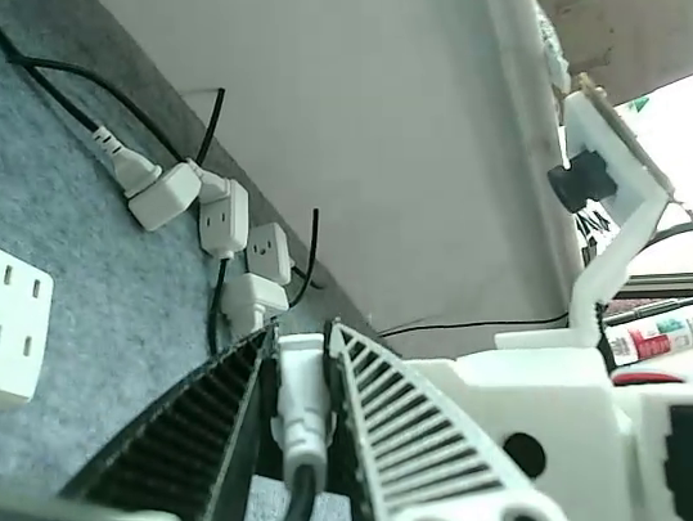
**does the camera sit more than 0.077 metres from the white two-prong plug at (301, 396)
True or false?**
true

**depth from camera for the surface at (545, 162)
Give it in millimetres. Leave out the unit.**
565

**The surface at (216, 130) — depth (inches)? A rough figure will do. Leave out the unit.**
19

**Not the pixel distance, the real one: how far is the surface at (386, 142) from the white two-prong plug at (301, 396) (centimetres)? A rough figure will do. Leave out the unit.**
44

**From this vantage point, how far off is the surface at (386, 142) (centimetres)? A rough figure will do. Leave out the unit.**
53

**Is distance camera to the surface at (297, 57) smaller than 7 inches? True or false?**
false

